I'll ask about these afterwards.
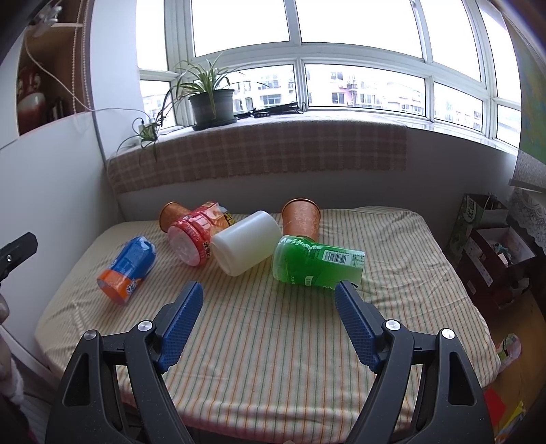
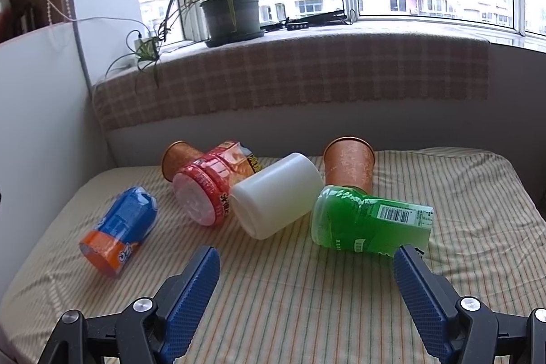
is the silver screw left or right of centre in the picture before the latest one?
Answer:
Right
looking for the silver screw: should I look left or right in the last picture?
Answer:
Right
